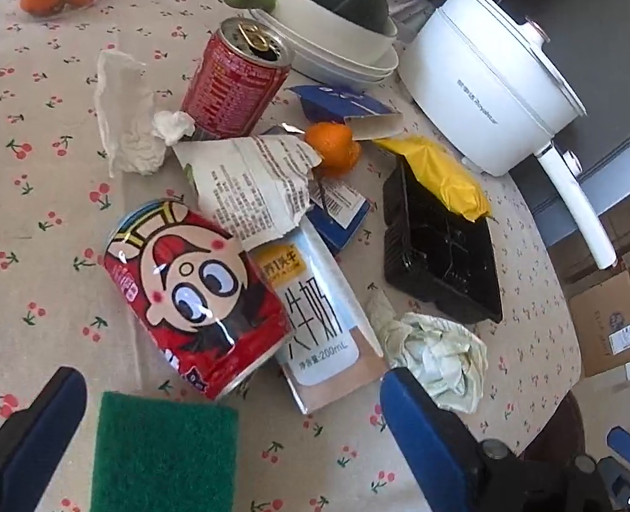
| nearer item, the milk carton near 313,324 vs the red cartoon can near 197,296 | the red cartoon can |
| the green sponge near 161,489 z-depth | 4.6in |
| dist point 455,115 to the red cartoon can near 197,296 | 15.3in |
